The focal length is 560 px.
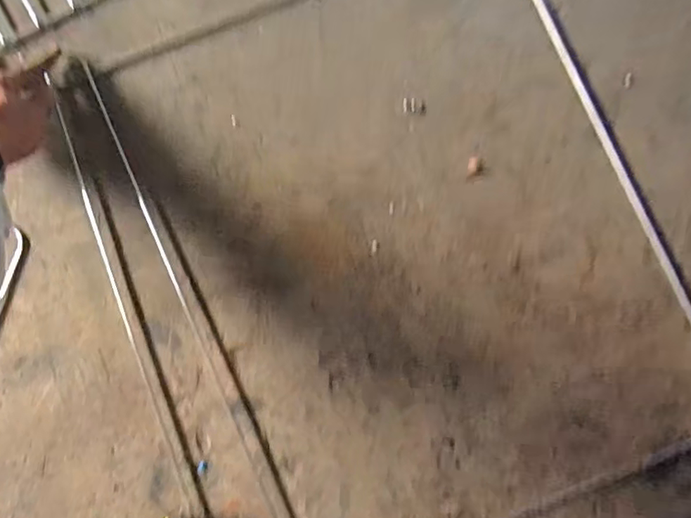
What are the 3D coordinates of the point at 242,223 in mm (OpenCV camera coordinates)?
(-103, -33, 555)

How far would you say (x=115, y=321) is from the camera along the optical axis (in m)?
0.510

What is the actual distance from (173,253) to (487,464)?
0.360 meters

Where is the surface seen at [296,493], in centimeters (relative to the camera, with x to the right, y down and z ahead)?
(-4.6, 22.1, 50.6)

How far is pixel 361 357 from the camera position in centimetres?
54.4

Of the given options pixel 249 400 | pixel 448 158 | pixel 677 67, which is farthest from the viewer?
pixel 677 67

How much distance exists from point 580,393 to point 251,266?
33.6cm

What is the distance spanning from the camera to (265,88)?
1.938 ft

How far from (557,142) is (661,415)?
280 mm

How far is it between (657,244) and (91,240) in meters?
0.548

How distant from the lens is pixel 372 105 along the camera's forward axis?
23.70 inches

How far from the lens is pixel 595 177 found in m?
0.630

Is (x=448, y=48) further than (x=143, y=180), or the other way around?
(x=448, y=48)

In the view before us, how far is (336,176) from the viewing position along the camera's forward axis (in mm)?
580

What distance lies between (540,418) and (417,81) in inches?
13.73

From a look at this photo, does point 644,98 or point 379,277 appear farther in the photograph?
point 644,98

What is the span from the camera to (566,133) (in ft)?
2.078

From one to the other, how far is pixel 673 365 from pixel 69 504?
23.15 inches

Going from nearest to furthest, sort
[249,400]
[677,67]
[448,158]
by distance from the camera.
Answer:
1. [249,400]
2. [448,158]
3. [677,67]

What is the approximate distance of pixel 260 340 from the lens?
1.750 ft

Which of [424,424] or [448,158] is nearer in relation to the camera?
[424,424]

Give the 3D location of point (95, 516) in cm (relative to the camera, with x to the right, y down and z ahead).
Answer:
(-23.1, 24.0, 46.6)

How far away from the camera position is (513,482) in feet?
1.791
